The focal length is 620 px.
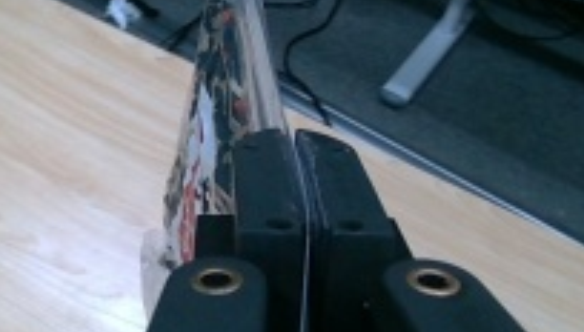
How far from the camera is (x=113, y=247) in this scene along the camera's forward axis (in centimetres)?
44.9

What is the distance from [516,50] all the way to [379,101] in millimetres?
478

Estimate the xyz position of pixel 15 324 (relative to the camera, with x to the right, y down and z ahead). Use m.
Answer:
(-0.185, 0.106, 0.399)

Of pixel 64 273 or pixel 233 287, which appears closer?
pixel 233 287

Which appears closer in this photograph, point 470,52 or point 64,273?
point 64,273

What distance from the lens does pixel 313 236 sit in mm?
88

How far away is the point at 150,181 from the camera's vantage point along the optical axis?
0.494 meters

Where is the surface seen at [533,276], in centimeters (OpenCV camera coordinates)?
(18.2, 8.4, 49.1)

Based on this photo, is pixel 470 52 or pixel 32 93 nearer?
pixel 32 93

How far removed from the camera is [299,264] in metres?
0.083

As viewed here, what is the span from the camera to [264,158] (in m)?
0.104

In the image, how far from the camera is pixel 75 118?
0.524 metres

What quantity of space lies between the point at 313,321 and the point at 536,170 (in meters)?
1.473

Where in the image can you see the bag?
(219,87)

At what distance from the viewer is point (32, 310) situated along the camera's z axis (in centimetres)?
40.7

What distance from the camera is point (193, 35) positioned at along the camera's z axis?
1575 mm

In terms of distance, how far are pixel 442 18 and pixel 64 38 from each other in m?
1.303

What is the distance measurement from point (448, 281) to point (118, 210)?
0.423 m
